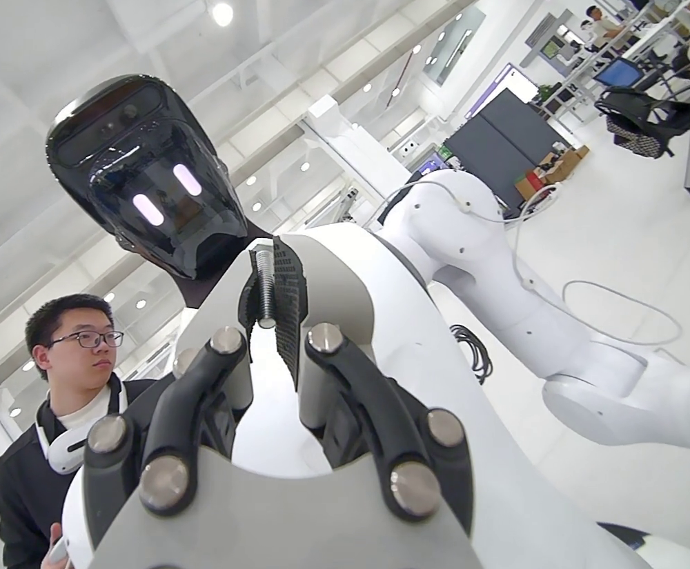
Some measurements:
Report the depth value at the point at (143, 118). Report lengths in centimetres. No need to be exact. 28
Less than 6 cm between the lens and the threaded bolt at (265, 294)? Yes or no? no
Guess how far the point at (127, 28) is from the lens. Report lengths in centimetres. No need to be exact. 272
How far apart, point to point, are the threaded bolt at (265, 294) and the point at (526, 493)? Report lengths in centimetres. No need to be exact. 36
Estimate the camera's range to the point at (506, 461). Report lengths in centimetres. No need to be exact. 34
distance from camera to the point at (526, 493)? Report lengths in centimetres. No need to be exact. 34
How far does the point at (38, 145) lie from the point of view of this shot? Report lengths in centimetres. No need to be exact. 281
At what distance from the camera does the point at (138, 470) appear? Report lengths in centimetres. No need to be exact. 6
